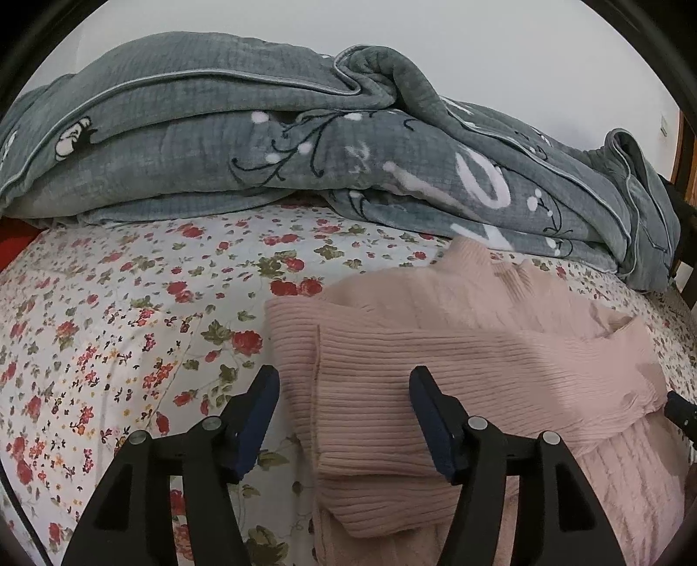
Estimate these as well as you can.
> i need the depth for pixel (366, 144)
(Unit: cm) No need to be exact. Just the number.
24
> Tell me whether pixel (558, 288) is closer to the camera than the pink knitted sweater seen at (479, 348). Reply YES or NO.
NO
> Could you check if the bunched grey quilt seen at (262, 131) is closer to the camera than 46cm? Reply YES or NO.
YES
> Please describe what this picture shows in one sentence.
A ribbed pink knit garment lies on a white floral sheet in front of a bunched grey-blue quilt, with black gripper fingers visible at the bottom.
> Give the depth of pixel (535, 128) relative to the camera. (Unit: cm) No need to be exact. Just the number.
45
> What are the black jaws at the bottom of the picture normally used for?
They are normally used for grasping and holding objects.
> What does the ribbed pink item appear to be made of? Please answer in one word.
Fabric
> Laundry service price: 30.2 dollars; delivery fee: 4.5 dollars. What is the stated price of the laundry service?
The stated price of the laundry service is 30.2 dollars.
